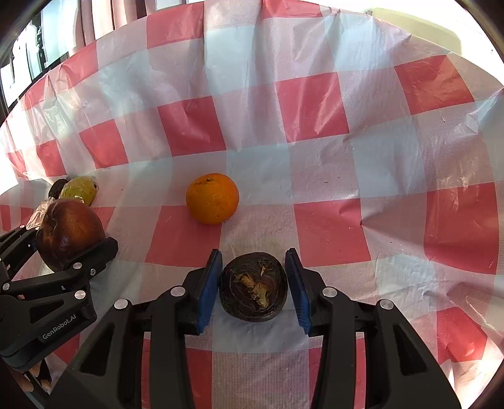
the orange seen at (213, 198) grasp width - 0.039 m.
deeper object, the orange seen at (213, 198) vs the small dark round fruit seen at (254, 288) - The orange.
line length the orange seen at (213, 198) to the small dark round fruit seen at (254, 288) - 0.065 m.
